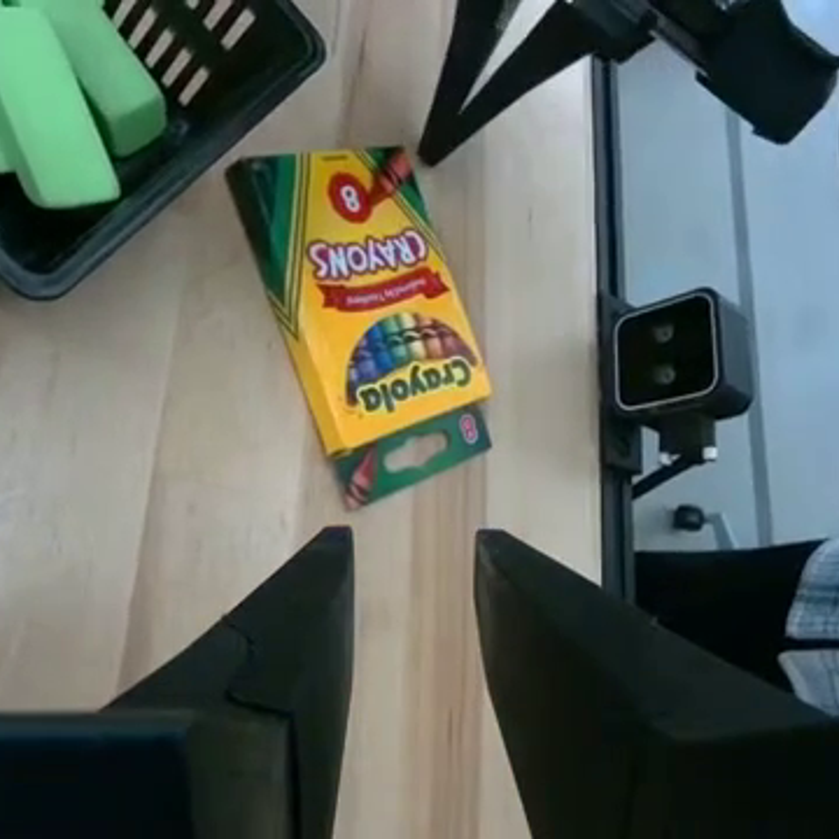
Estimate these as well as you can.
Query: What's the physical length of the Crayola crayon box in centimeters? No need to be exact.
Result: approximately 11cm
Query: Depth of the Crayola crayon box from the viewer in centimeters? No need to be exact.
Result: approximately 25cm
